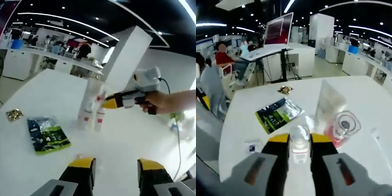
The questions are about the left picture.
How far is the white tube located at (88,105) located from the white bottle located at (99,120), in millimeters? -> ~66 millimeters
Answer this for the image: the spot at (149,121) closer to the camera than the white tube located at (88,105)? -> No.
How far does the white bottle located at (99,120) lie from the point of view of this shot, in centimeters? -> Maybe 34 centimeters.
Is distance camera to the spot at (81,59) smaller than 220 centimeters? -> No.
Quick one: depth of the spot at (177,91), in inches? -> Close to 81 inches.
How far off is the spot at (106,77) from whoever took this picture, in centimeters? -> 284 centimeters from the camera.
